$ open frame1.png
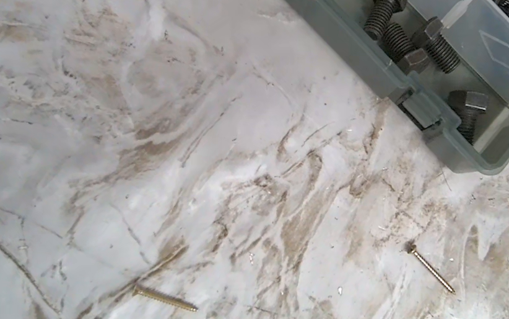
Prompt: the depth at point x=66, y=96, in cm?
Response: roughly 28.2 centimetres

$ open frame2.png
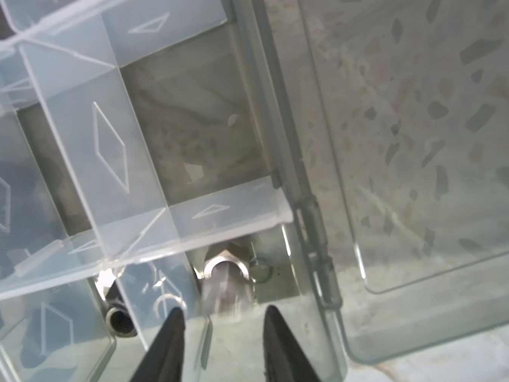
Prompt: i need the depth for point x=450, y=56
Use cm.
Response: roughly 12.1 centimetres

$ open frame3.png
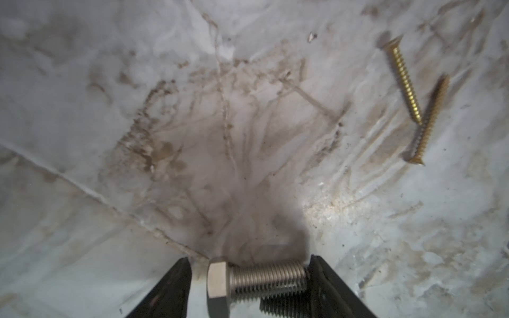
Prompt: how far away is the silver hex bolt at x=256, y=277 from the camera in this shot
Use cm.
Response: roughly 9.2 centimetres

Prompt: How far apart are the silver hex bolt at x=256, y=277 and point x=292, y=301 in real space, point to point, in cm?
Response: roughly 2.3 centimetres

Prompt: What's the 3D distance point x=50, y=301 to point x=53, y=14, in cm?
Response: roughly 14.4 centimetres

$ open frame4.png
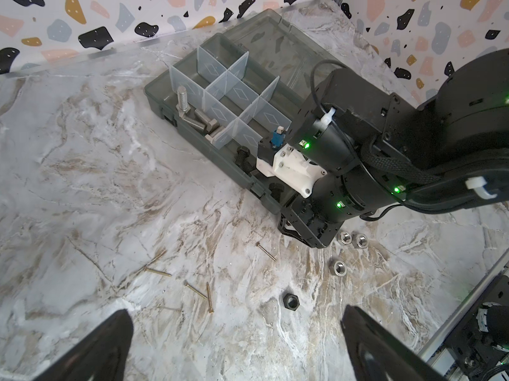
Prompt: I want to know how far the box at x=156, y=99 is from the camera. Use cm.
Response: roughly 34.5 centimetres

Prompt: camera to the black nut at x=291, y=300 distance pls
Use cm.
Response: roughly 33.0 centimetres

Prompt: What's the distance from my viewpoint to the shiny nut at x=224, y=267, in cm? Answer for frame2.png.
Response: roughly 13.8 centimetres

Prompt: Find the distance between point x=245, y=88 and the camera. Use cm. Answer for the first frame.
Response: roughly 28.0 centimetres

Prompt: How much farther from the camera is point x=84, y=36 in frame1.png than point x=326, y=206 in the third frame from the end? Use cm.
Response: 14.7 centimetres

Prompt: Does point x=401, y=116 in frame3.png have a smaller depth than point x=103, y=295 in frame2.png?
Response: yes

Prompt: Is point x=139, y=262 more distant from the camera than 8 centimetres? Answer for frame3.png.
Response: yes

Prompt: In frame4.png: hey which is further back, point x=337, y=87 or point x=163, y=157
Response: point x=163, y=157

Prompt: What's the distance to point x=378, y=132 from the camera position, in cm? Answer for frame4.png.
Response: roughly 16.8 centimetres

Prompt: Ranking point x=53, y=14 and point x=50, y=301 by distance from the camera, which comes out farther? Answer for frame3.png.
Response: point x=50, y=301

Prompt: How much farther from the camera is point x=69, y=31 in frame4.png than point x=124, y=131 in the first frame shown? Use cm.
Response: 9.9 centimetres

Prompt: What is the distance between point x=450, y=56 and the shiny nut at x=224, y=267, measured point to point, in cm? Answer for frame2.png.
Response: roughly 14.0 centimetres

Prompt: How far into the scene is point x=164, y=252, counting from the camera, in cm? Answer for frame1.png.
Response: roughly 26.9 centimetres

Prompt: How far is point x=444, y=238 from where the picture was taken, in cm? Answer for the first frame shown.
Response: roughly 26.5 centimetres

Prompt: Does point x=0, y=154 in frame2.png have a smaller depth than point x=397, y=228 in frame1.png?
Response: yes

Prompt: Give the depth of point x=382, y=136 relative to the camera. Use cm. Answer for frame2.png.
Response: roughly 13.0 centimetres

